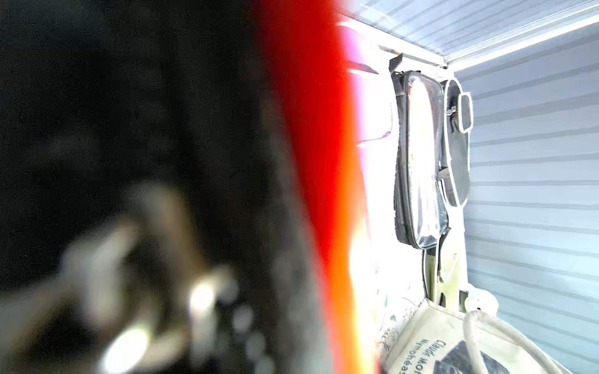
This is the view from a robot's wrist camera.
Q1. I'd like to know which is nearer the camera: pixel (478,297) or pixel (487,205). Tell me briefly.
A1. Pixel (478,297) is closer.

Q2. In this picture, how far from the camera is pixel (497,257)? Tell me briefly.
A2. Somewhere near 64.7 cm.

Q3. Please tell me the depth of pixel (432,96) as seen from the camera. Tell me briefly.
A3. It's roughly 39.6 cm from the lens.

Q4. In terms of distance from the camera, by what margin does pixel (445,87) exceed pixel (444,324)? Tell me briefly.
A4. Just about 9.9 cm.

